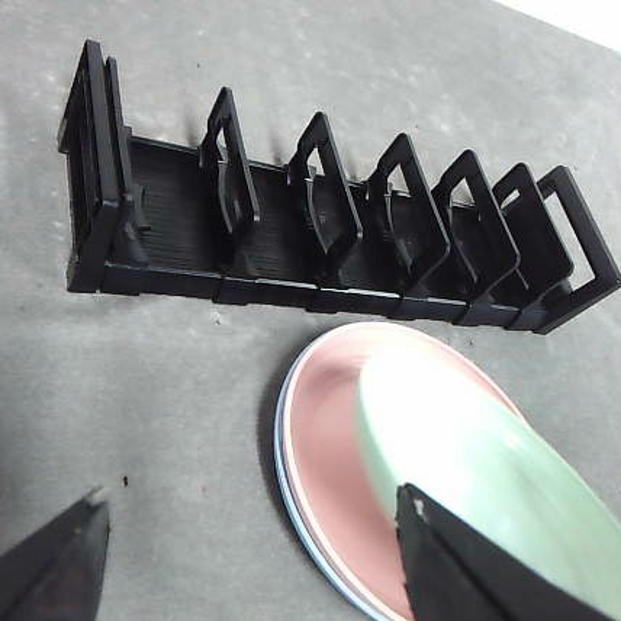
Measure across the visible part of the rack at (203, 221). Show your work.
Actual span ≈ 40.0 cm
Edges: (67, 162), (594, 302)
Span in the image = √((594 - 67)² + (302 - 162)²) = 545 px
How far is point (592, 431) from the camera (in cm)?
52.3
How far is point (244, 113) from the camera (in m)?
0.524
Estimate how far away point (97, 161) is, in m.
0.330
